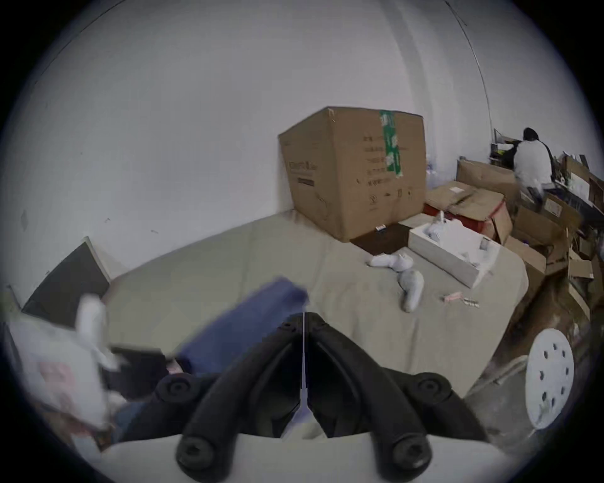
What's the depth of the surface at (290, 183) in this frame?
The depth is 1.063 meters.
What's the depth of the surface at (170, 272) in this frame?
The depth is 0.706 meters.
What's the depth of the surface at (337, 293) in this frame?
The depth is 0.445 meters.
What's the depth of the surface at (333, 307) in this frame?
The depth is 0.408 meters.
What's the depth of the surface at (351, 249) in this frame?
The depth is 0.616 meters.
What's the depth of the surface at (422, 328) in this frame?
The depth is 0.295 meters.
